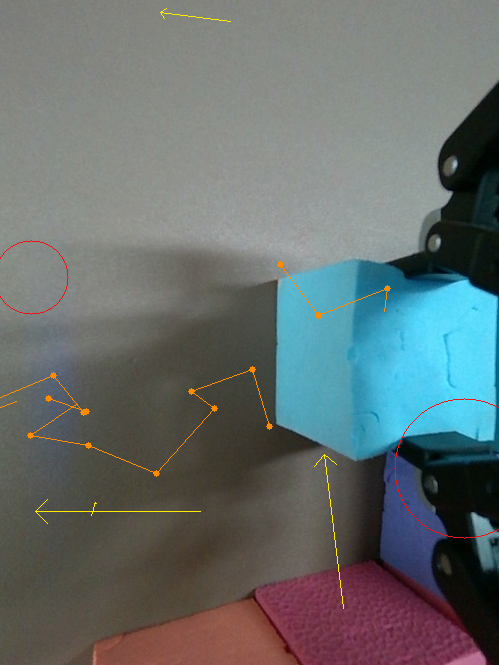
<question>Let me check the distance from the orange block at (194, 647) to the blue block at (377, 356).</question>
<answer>Approx. 119 millimetres</answer>
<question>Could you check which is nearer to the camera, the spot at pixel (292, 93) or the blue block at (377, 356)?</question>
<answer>The blue block at (377, 356)</answer>
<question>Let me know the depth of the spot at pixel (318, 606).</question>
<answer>Approx. 162 millimetres</answer>
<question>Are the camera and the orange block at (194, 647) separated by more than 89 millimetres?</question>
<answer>Yes</answer>
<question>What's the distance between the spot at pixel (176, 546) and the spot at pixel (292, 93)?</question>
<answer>Approx. 196 millimetres</answer>
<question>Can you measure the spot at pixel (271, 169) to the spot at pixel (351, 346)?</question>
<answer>Approx. 92 millimetres</answer>
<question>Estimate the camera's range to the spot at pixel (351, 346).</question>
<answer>Approx. 129 millimetres</answer>
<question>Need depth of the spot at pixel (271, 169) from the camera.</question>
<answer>Approx. 178 millimetres</answer>
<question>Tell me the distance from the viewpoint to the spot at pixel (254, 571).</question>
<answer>Approx. 173 millimetres</answer>
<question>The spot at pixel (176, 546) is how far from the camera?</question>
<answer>Approx. 161 millimetres</answer>
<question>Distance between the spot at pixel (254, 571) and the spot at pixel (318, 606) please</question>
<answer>Approx. 28 millimetres</answer>
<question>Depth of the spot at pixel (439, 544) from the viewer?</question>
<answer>Approx. 110 millimetres</answer>
